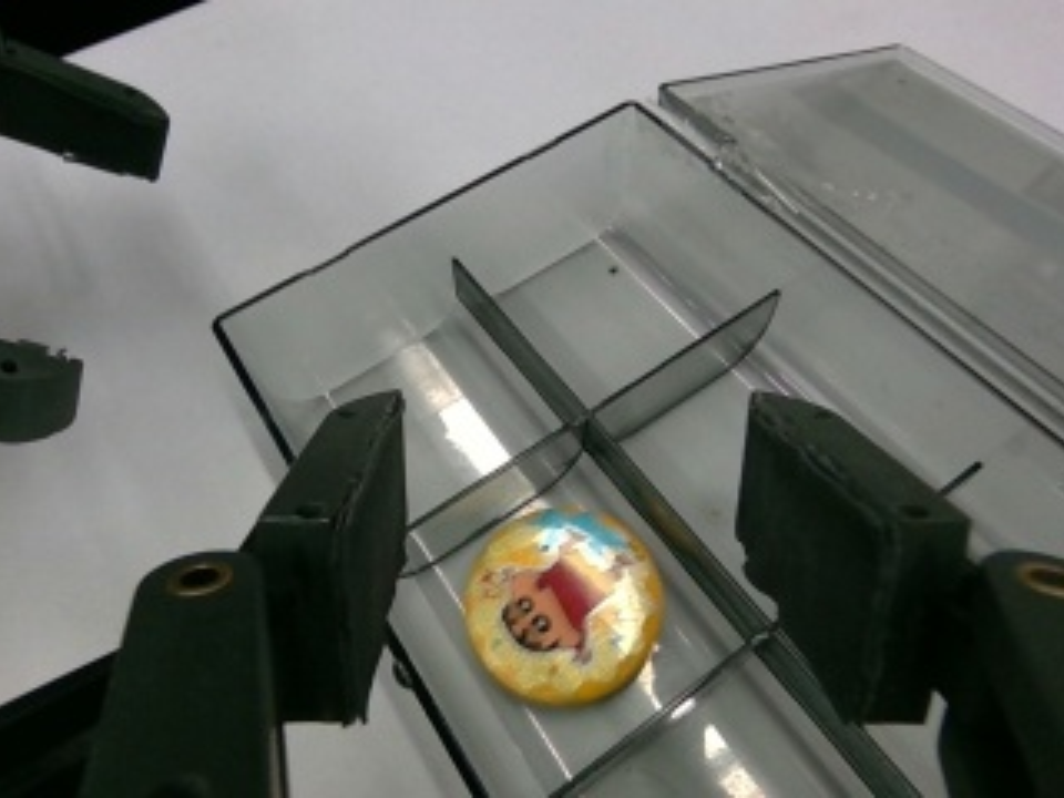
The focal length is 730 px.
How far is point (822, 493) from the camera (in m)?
0.077
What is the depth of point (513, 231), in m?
0.197
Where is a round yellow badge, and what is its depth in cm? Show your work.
Pixel: (563, 596)
Edge pixels: (467, 606), (660, 606)
Span in pixels = 660 - 467 = 193 px
Physical span ~ 4.3 cm
Distance from the camera = focal length * physical span / span in pixels = 730 * 4.3 / 193 = 16.3 cm
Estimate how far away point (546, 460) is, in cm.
16.7
